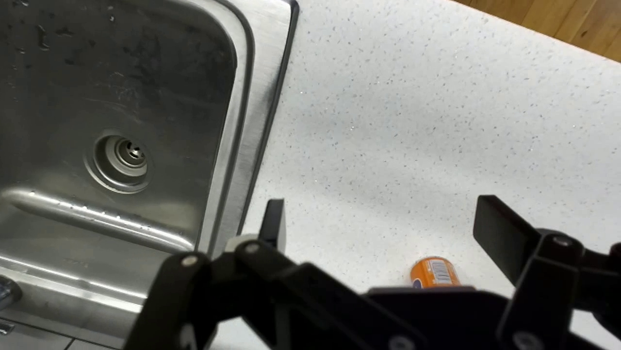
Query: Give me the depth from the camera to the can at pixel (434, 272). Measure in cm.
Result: 44.0 cm.
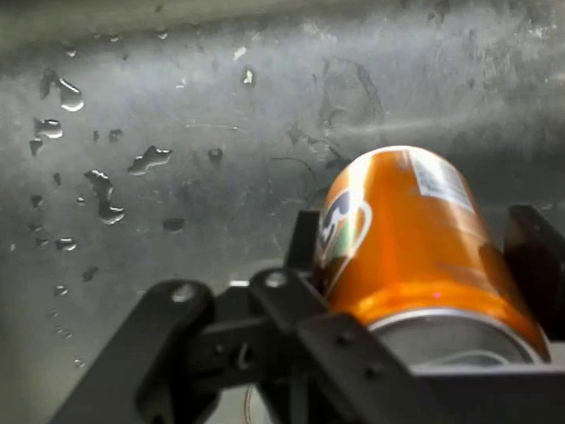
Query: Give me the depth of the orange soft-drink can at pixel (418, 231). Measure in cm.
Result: 14.7 cm.
